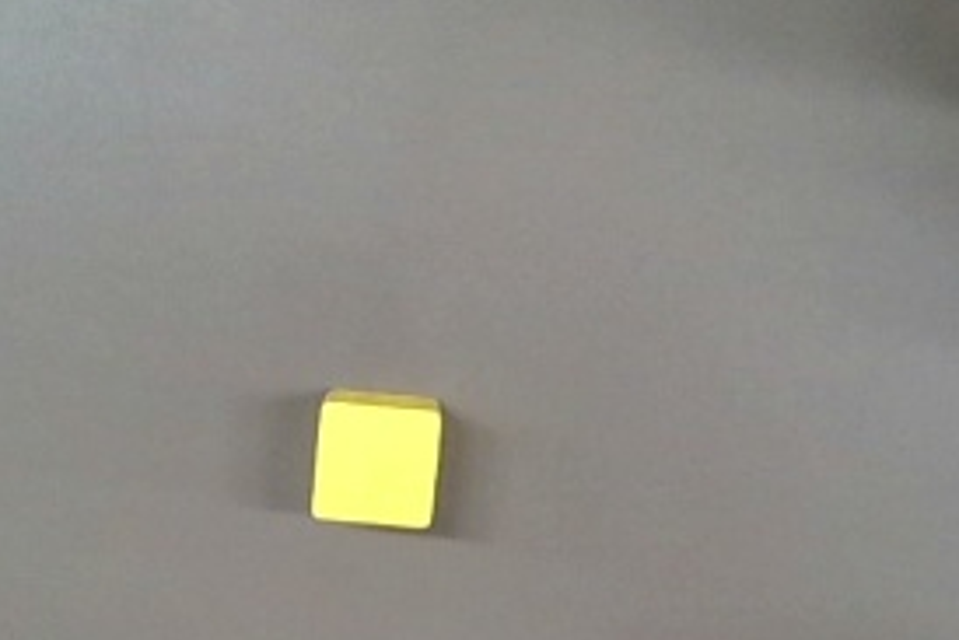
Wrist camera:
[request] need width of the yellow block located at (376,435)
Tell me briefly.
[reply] The yellow block located at (376,435): about 4.9 centimetres.
